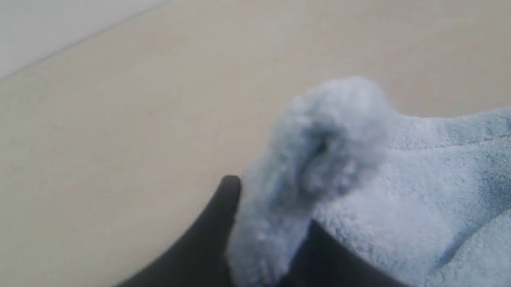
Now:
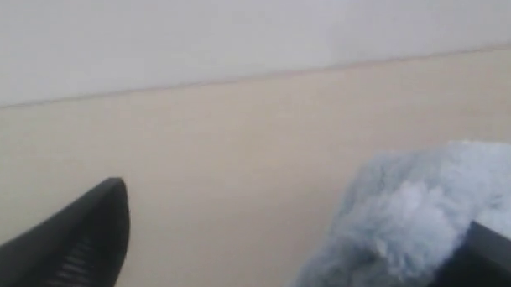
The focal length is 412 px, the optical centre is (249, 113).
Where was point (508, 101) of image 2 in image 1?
out of view
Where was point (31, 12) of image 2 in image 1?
out of view
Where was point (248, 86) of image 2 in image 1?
[150, 13]
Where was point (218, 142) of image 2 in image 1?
[135, 45]
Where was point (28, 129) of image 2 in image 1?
[16, 84]
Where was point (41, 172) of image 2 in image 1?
[29, 101]
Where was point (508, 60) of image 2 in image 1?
out of view
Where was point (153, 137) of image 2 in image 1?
[96, 58]
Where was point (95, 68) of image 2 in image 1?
[48, 24]
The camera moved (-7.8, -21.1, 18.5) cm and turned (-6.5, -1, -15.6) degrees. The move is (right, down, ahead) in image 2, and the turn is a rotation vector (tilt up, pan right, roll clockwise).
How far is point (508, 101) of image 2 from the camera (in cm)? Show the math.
Match in image 1: out of view, so can't triangulate
Depth by eye ≈ 31.2 cm
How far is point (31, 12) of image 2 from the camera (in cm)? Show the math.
Match in image 1: out of view, so can't triangulate
Depth by eye ≈ 30.6 cm
